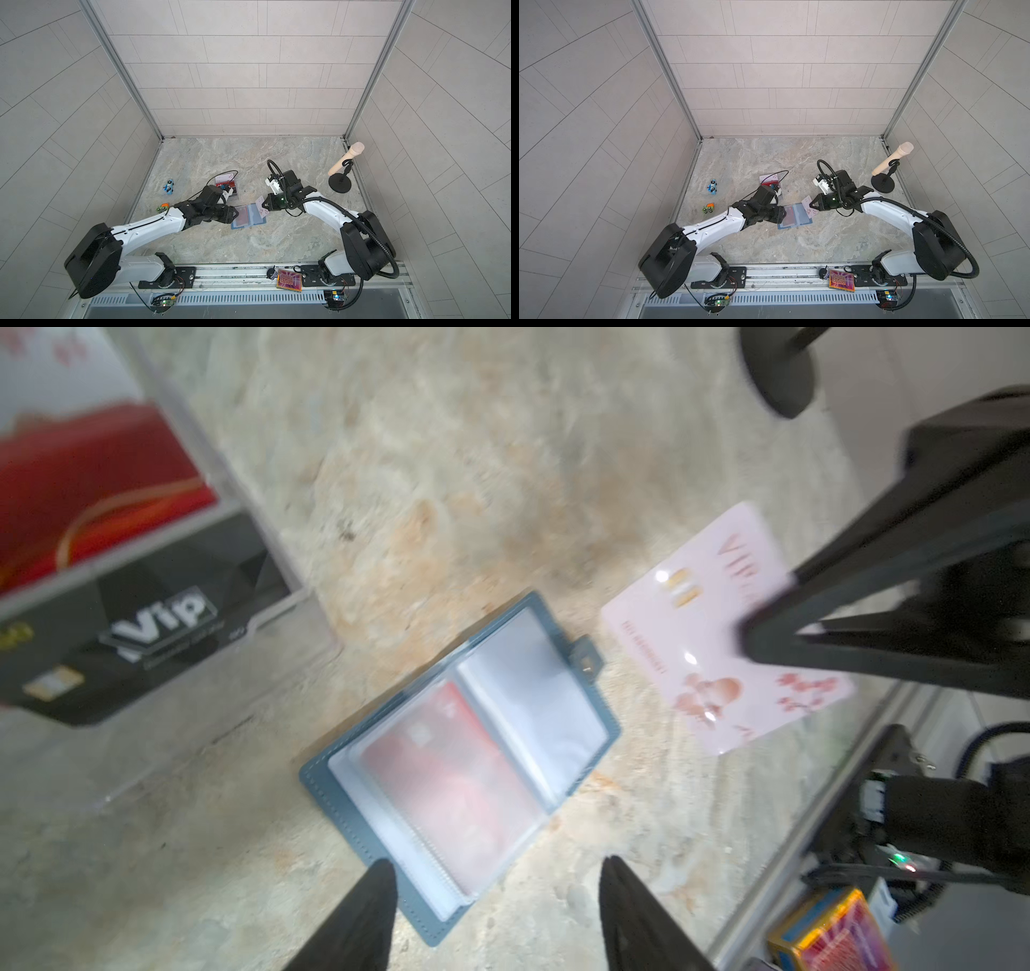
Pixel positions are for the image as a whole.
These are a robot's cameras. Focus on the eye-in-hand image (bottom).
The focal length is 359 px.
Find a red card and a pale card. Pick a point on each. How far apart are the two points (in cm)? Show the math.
Red card: at (446, 773), depth ≈ 17.8 cm
Pale card: at (719, 627), depth ≈ 12.8 cm
Difference in the image plane ≈ 12.1 cm
Depth difference = 17.8 − 12.8 = 5.0 cm
Total distance = √(difference in the image plane² + depth difference²) = √(12.1² + 5.0²) = 13.1 cm
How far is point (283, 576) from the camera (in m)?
0.15
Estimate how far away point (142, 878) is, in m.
0.14
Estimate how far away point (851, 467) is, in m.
0.45
